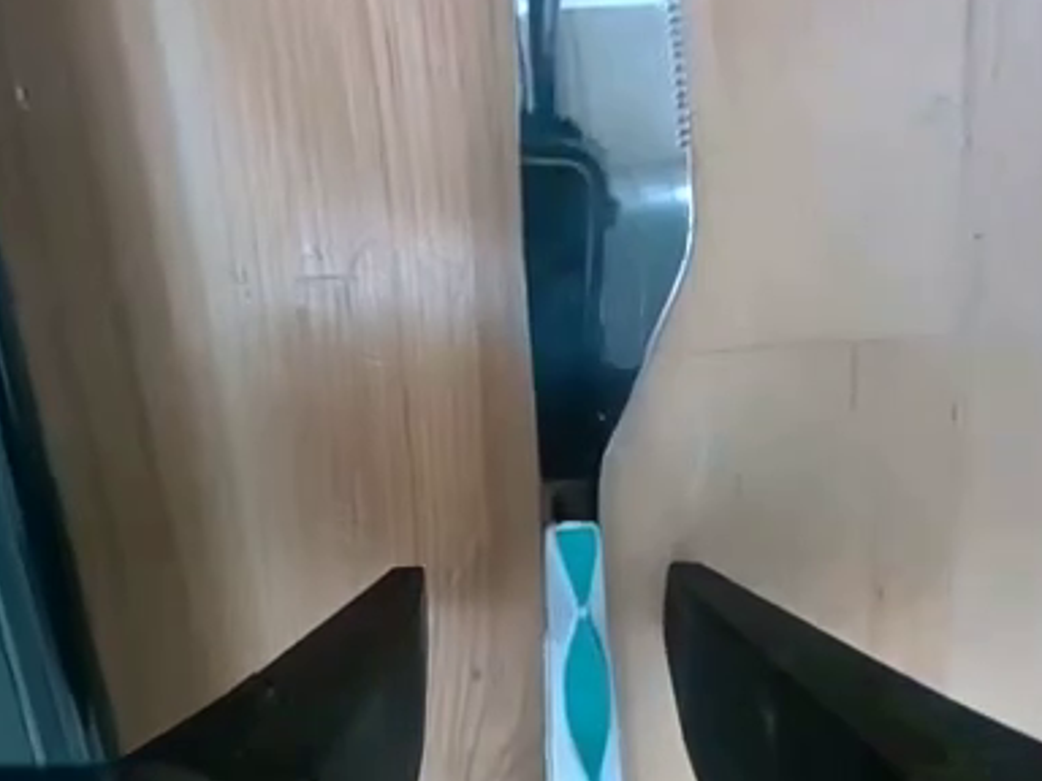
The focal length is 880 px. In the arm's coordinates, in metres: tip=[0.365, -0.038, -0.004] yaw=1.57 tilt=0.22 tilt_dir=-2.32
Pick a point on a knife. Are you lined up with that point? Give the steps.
Knife: pixel (584, 747)
Spot straight below the gripper: (563, 580)
Offset right in the picture ≈ 0.003 m
Offset up in the picture ≈ -0.024 m
Picture right, in the arm's axes = (cos(yaw), sin(yaw)) = (cos(1.57), sin(1.57)) = (0.001, 1.000)
Picture up, in the arm's axes = (-sin(yaw), cos(yaw)) = (-1.000, 0.001)
Move = offset right × picture right + offset up × picture up = 0.003 × (0.001, 1.000) + (-0.024) × (-1.000, 0.001) = (0.024, 0.003) m
Target = tip + move = (0.365, -0.038) + (0.024, 0.003) = (0.389, -0.035) m
Distance to move = √(0.024² + 0.003²) = 0.024 m
Lined up (within 0.02 m)? 0.024 ≥ 0.02, so no
